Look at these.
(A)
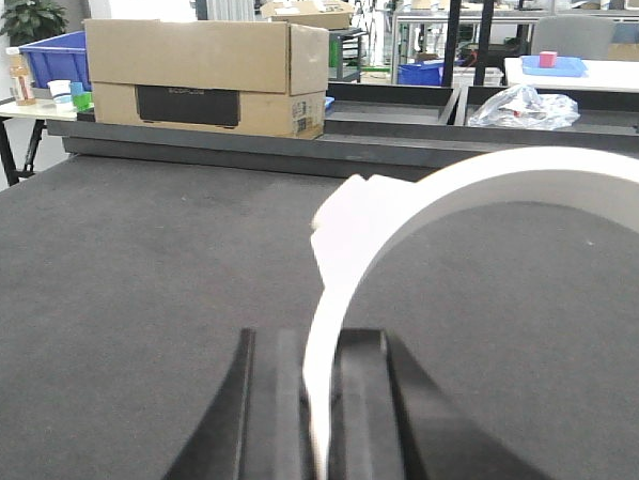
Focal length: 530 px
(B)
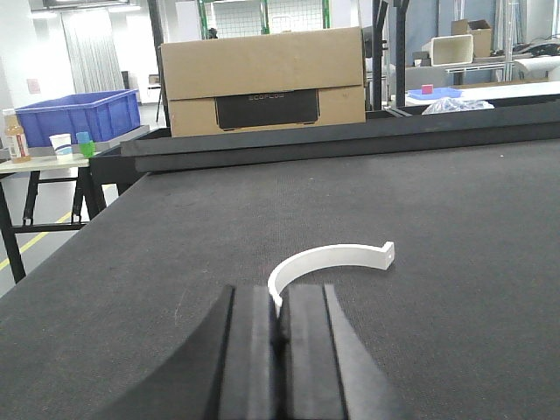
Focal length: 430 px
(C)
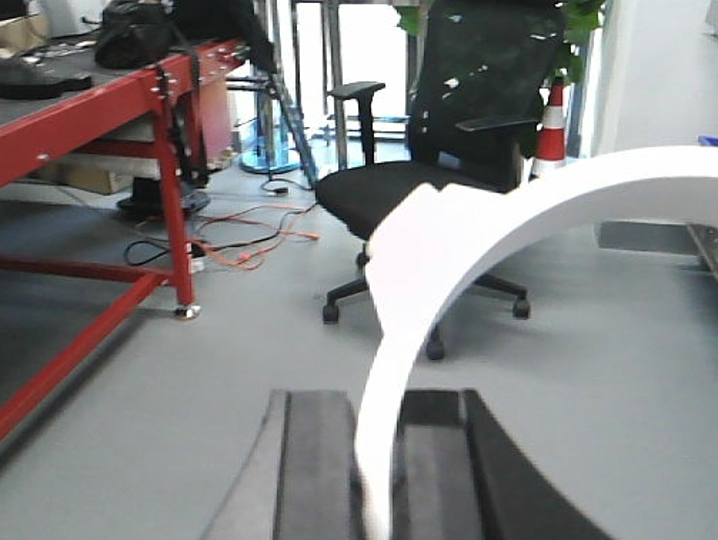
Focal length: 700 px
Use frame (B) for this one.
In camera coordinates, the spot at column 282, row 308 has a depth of ninety-nine millimetres.
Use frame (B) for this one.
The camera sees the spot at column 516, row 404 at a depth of two hundred ninety millimetres.
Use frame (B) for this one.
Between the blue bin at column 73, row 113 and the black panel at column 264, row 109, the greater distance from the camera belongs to the blue bin.
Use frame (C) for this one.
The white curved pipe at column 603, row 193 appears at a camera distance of one hundred twelve millimetres.
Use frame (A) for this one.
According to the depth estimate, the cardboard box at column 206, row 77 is one thousand seventy-seven millimetres from the camera.
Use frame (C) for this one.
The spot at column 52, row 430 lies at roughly one thousand seven hundred eighty-two millimetres from the camera.
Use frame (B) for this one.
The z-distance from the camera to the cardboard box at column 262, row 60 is nine hundred ninety-nine millimetres.
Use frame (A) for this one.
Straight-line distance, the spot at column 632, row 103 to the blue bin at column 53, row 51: one thousand nine hundred fifty-six millimetres.
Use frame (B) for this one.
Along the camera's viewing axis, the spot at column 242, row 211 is seven hundred twenty-five millimetres out.
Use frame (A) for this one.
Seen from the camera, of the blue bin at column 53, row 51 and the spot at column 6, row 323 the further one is the blue bin at column 53, row 51.
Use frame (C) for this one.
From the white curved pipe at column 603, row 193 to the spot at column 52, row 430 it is one thousand eight hundred ninety-one millimetres.
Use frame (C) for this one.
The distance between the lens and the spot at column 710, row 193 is one hundred twelve millimetres.
